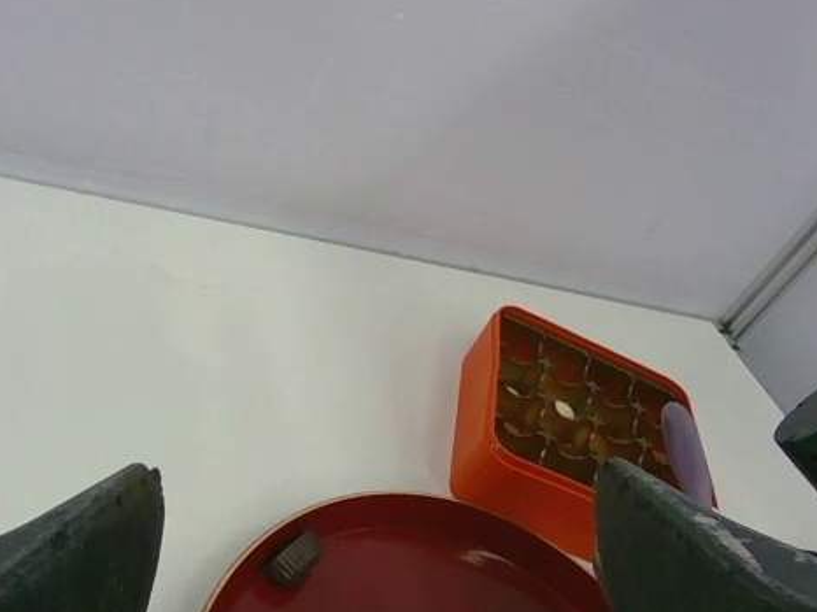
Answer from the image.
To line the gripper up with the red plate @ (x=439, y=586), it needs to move 34 mm right.
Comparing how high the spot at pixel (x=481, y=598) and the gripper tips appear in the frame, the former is lower.
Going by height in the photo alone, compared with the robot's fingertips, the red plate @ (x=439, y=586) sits lower.
